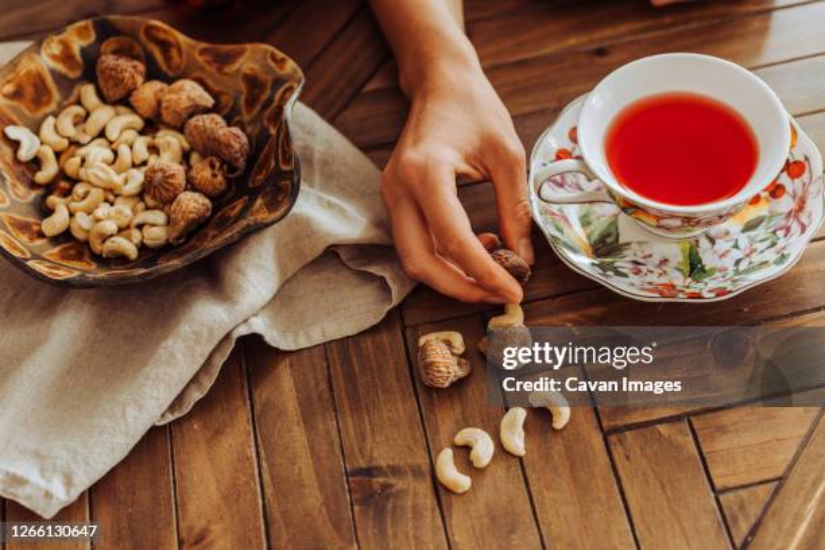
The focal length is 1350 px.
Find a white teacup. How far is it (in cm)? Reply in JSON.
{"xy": [674, 81], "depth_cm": 69.7}
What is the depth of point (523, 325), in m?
0.726
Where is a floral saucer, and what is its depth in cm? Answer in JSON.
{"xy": [689, 256], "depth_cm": 70.3}
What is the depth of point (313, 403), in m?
0.725
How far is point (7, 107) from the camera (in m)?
0.754
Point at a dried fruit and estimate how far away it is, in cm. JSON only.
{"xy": [217, 139], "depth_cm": 74.1}
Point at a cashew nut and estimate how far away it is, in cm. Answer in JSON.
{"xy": [514, 432], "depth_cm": 70.0}
